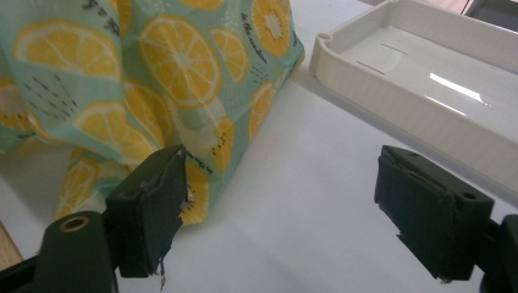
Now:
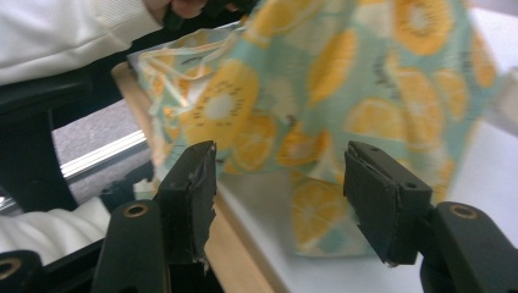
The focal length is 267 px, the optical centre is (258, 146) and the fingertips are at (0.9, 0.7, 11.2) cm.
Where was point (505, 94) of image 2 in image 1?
[317, 61]
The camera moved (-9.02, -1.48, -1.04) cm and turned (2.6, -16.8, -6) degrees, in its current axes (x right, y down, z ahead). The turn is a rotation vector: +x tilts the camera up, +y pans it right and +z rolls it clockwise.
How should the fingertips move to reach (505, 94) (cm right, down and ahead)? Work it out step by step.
Same point in image 1: (317, 61)
Lens distortion: small
Corrected for the turn = (317, 61) rotated by (-2.6, 16.8, 6) degrees = (415, 76)
Shift in x = 415 − 505 = -90 px
Pixels from centre = 415 − 258 = 157 px
Depth = (focal length × move right − pixels from centre × move ahead) ÷ shift = (267 × (-9.02) − 157 × (-1.04)) ÷ (-90) = (-2408.34 − (-163.28)) ÷ (-90) = -2245.06 ÷ (-90) = 24.9 cm
Right of the camera ≈ 23.3 cm
Down from the camera ≈ -4.9 cm
Offset = (right, down, depth) − fingertips = (23.3, -4.9, 24.9) − (0.9, 0.7, 11.2) = (22.4, -5.6, 13.7) cm
Between the fingers? no
